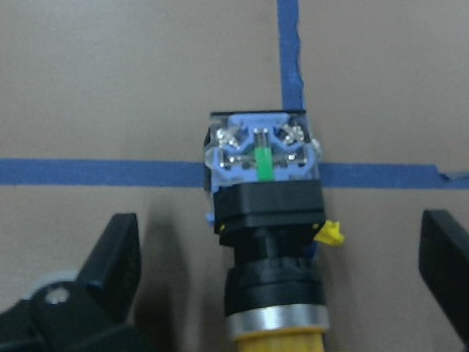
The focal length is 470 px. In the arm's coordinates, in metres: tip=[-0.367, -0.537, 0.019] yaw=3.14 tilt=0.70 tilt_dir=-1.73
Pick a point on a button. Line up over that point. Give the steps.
Button: pixel (263, 204)
Where the gripper would land: (278, 226)
Error right in the image ≈ -0.008 m
Error up in the image ≈ 0.001 m
Image right, in the arm's axes = (cos(yaw), sin(yaw)) = (cos(3.14), sin(3.14)) = (-1.000, 0.002)
Image up, in the arm's axes = (-sin(yaw), cos(yaw)) = (-0.002, -1.000)
Move = error right × image right + error up × image up = -0.008 × (-1.000, 0.002) + 0.001 × (-0.002, -1.000) = (0.008, -0.001) m
New position = tip + move = (-0.367, -0.537) + (0.008, -0.001) = (-0.359, -0.538) m
Length of the move = √(0.008² + (-0.001)²) = 0.008 m
Already lined up (within 0.02 m)? 0.008 < 0.02, so yes
